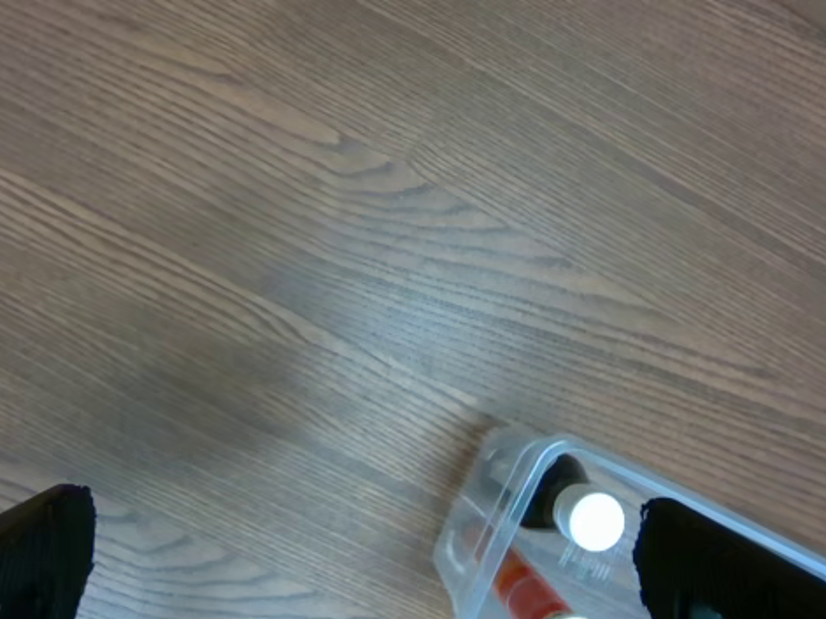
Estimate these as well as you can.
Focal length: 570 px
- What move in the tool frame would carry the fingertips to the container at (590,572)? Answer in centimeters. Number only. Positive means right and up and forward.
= 16.4, -27.4, 21.6
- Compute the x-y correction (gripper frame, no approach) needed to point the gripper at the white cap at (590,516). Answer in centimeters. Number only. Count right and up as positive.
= 11.4, -14.4
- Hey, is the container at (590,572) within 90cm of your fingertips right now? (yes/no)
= Yes
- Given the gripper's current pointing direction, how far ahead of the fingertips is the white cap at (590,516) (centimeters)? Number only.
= 14.2
